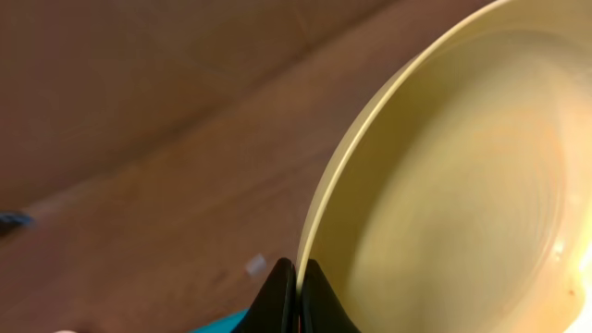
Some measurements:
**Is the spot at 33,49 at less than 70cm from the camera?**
Yes

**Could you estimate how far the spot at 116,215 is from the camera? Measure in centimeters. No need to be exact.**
It's roughly 49cm from the lens.

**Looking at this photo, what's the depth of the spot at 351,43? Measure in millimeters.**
Roughly 402mm from the viewpoint.

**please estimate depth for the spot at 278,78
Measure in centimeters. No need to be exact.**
That's 44cm.

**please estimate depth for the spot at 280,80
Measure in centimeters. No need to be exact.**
That's 43cm.

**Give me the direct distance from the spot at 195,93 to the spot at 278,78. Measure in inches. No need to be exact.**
Roughly 5in.

